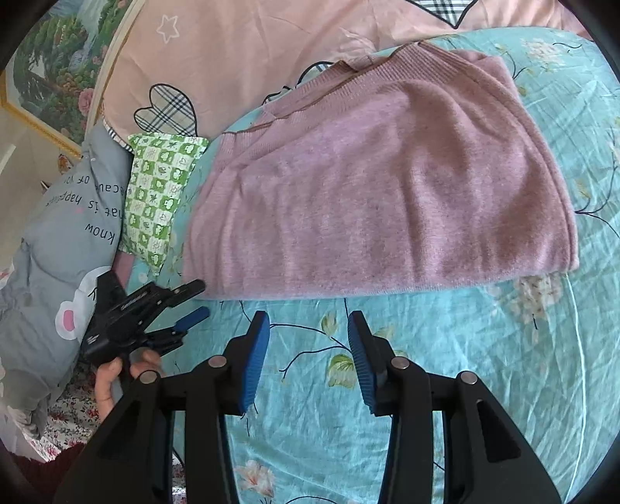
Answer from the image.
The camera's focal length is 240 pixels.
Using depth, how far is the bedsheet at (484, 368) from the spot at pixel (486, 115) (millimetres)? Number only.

218

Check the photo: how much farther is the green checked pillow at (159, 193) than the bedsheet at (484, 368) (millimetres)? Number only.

380

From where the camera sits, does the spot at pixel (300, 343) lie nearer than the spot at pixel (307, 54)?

yes

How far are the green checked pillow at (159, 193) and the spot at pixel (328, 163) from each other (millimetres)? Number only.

477

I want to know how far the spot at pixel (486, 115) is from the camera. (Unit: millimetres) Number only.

148

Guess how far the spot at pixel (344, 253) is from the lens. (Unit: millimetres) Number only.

207

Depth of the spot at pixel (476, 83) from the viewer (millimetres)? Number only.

154

